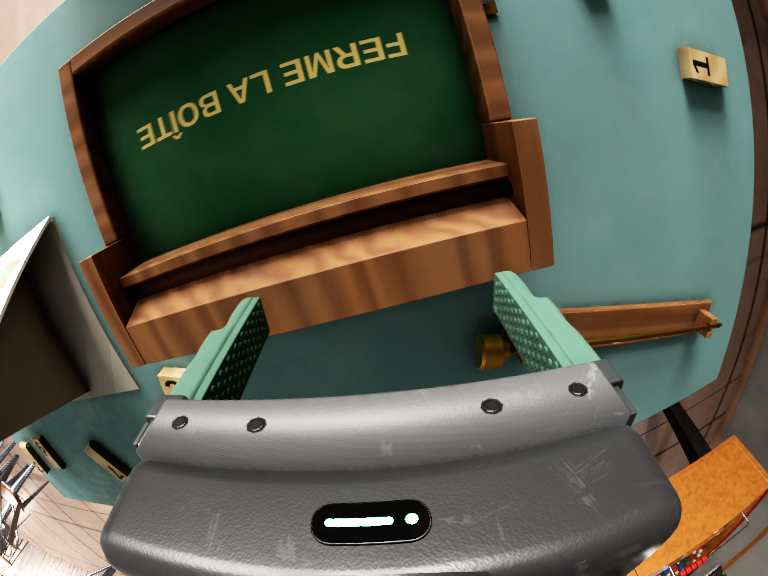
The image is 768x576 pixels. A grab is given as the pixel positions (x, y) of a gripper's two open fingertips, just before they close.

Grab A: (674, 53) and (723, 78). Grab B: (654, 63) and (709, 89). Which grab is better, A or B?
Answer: A

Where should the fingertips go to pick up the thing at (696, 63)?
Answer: [[697, 43], [704, 93]]

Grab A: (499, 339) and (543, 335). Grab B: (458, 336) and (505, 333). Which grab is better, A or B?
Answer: B

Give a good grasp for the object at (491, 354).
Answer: [[457, 339], [505, 336]]

